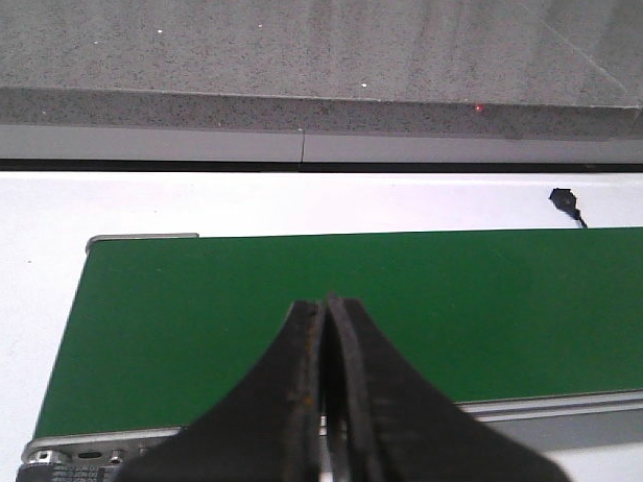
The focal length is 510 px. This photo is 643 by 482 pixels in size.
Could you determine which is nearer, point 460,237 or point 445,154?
point 460,237

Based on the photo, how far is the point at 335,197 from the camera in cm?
55.7

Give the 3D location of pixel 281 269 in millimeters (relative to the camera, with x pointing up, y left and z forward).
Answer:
(-21, 29, 375)

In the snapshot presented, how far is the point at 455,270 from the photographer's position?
1.278 ft

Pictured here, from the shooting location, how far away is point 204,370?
1.016 feet

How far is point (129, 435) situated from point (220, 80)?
0.369 meters

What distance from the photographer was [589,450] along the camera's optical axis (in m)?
0.361

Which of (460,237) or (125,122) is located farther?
(125,122)

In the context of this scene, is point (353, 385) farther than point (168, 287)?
No

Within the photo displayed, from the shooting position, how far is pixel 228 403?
74mm

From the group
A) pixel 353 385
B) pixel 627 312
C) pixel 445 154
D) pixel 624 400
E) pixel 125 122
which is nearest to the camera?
pixel 353 385

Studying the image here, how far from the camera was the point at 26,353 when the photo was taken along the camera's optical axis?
0.384 meters

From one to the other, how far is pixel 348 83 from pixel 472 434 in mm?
528

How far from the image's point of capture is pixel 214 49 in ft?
1.919

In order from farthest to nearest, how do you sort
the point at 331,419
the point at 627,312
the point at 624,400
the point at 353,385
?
the point at 627,312 > the point at 624,400 > the point at 331,419 > the point at 353,385

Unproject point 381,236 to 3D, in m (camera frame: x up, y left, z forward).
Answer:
(0.004, -0.048, 0.410)

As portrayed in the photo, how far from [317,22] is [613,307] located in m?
0.514

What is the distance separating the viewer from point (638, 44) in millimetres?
730

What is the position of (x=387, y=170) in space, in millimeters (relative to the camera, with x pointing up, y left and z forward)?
(84, -79, 604)

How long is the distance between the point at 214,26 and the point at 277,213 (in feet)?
0.918

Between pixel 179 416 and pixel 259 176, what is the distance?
0.332 m

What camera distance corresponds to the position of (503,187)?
0.599 meters

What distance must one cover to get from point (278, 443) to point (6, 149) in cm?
58.5
